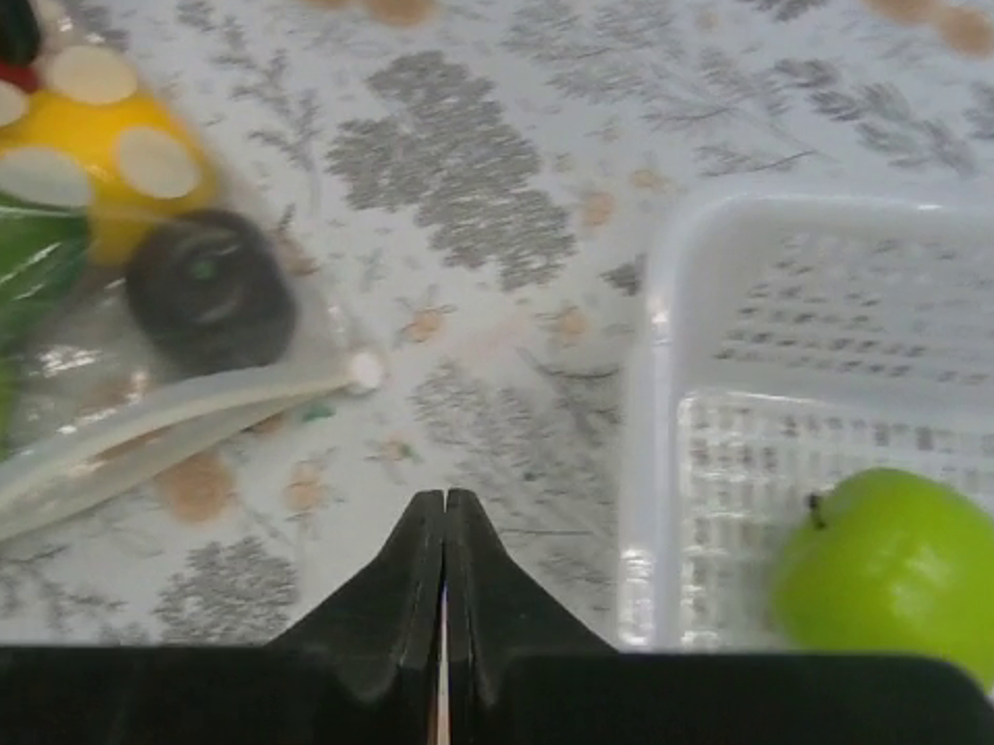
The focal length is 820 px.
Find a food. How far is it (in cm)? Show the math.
Position in the image: (206, 287)
Endpoints: (142, 325), (276, 268)
Span in the image = sqrt((276 - 142)**2 + (325 - 268)**2) = 146 px
True span ~ 5.2 cm
Distance from the camera = focal length * true span / span in the image = 820 * 5.2 / 146 = 29.2 cm
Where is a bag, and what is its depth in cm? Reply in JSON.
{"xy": [44, 301], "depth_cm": 26.2}
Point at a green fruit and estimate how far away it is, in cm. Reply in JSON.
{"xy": [897, 563], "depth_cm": 25.5}
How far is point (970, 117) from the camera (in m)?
0.388
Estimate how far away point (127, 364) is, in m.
0.279
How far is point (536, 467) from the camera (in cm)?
33.4
